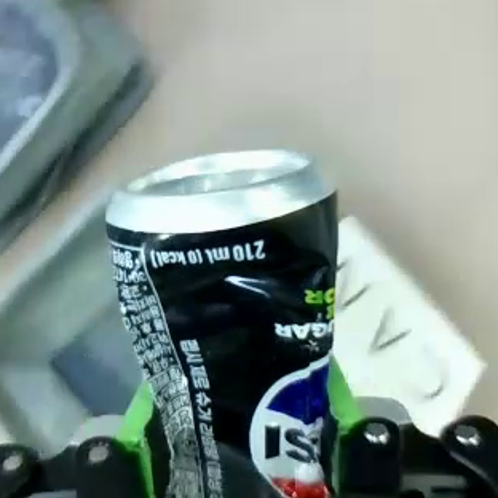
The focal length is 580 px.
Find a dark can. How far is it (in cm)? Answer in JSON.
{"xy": [222, 238], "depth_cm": 10.8}
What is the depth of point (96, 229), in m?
0.34
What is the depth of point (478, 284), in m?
0.36
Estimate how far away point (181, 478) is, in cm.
12.6
